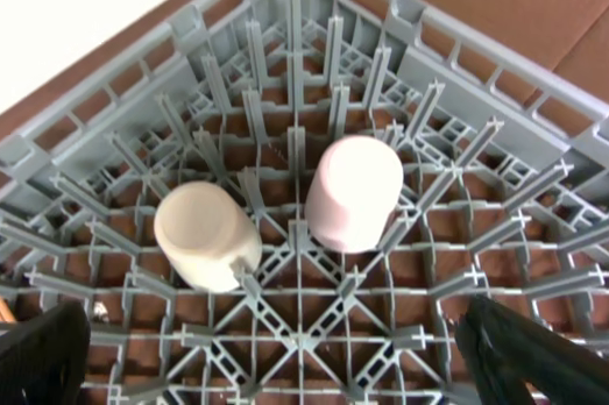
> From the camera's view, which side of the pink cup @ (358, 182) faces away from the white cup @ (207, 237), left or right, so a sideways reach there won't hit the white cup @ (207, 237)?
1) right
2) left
1
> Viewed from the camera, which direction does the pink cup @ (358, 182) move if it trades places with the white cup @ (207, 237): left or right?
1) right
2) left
2
